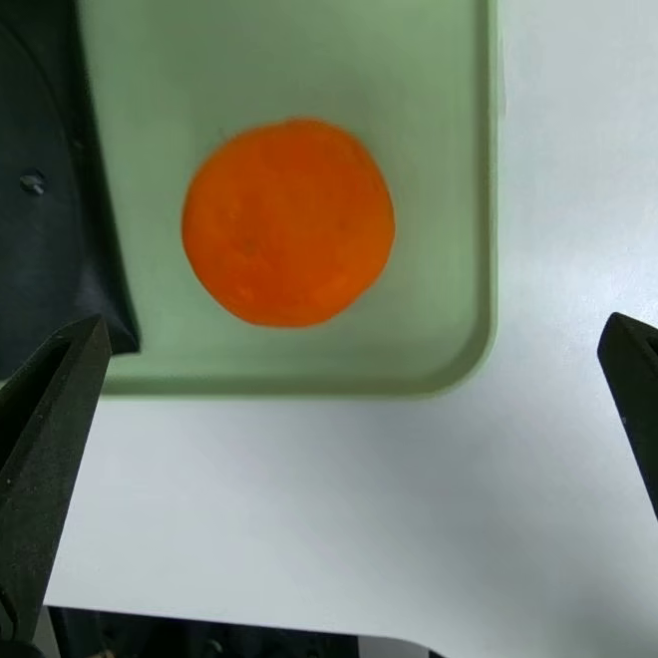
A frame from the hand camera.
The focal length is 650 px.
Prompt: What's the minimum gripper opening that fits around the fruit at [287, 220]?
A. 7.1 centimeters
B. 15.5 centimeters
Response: A.

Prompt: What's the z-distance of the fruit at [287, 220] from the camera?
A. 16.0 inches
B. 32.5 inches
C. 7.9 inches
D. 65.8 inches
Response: C.

